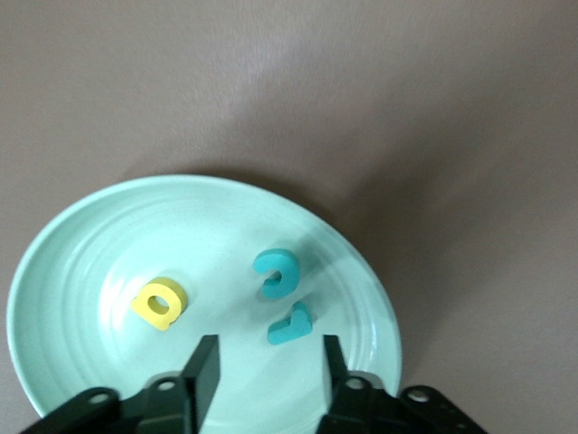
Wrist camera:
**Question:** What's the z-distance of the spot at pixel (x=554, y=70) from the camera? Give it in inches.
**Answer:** 6.0 inches.

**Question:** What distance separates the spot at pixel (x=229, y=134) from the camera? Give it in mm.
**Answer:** 167 millimetres.

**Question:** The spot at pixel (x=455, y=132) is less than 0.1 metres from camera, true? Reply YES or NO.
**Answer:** NO.

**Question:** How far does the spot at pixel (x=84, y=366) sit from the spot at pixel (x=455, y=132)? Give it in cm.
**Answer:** 23.1 centimetres.

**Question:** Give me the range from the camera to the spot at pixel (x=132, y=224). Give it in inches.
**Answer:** 6.7 inches.

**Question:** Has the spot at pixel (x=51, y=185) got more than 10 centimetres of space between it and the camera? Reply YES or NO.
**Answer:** YES.

